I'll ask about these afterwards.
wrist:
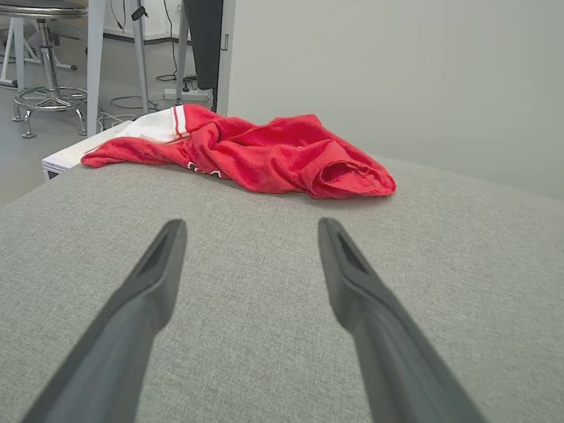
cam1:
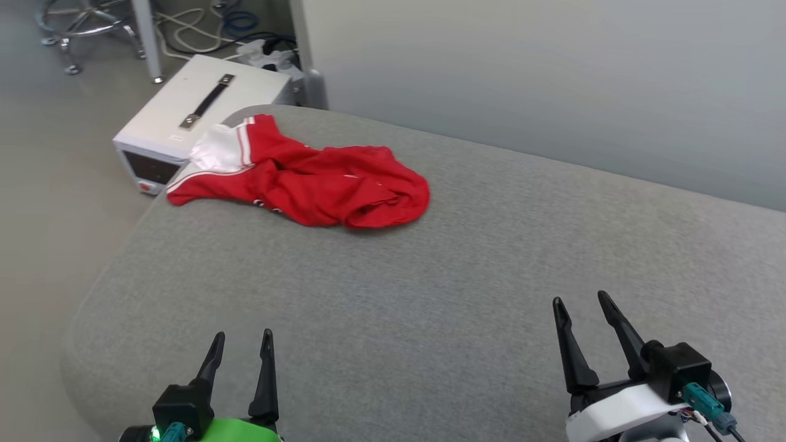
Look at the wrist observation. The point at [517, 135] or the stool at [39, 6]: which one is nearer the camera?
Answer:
the point at [517, 135]
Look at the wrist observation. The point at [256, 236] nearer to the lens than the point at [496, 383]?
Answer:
no
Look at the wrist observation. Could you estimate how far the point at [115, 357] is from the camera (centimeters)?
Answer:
6.0 cm
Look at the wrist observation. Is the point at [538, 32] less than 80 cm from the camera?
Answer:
yes
